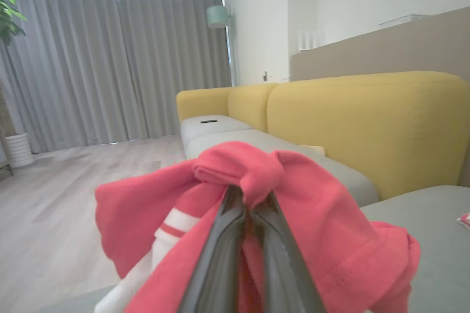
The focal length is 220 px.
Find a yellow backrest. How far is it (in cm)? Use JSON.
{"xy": [388, 121], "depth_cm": 71.6}
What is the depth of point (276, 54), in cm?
201.7
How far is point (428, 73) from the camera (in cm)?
70.1
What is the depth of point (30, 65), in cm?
273.4
